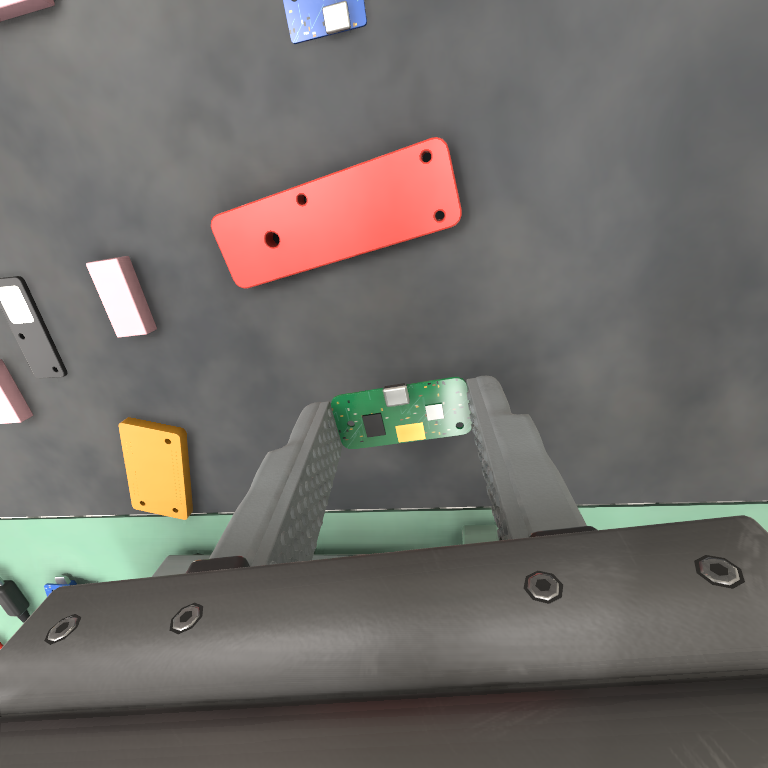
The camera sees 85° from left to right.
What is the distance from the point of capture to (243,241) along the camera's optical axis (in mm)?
167

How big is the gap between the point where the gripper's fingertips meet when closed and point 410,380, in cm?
4.2

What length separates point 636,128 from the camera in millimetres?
140

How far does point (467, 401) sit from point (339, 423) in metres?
0.047

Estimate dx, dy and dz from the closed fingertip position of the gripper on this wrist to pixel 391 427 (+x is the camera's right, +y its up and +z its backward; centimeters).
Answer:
(-0.4, -0.5, -0.1)

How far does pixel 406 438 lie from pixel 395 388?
0.022 metres

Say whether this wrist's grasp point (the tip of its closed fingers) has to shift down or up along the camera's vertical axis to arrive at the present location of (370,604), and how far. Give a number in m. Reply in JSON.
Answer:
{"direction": "down", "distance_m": 0.019}

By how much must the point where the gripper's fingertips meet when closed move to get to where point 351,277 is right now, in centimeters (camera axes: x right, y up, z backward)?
(-2.0, 5.5, -2.3)

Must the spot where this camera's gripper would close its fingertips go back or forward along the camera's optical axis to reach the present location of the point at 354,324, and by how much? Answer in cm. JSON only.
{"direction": "forward", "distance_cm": 3.1}

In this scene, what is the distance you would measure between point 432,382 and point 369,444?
35 mm

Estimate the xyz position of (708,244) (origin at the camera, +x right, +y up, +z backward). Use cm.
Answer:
(11.8, 5.1, -15.2)

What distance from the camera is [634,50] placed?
132 millimetres

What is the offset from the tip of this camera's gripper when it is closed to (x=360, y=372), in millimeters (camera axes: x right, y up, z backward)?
(-17, 16, -41)

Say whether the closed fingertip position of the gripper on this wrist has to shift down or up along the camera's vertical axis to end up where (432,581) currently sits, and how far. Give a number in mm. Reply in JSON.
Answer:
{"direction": "down", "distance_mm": 17}

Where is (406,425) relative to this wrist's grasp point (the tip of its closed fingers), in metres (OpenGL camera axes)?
(0.002, -0.004, 0.000)

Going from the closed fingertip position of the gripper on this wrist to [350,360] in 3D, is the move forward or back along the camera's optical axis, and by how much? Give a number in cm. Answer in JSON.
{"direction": "forward", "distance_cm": 3.9}

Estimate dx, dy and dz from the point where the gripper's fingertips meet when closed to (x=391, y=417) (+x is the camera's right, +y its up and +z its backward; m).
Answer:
(-0.004, -0.001, 0.001)

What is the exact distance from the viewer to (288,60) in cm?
14.6

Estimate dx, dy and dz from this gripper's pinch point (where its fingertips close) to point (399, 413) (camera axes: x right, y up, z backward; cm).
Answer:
(-0.1, 0.0, 0.2)

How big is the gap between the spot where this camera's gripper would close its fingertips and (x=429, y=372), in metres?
0.042
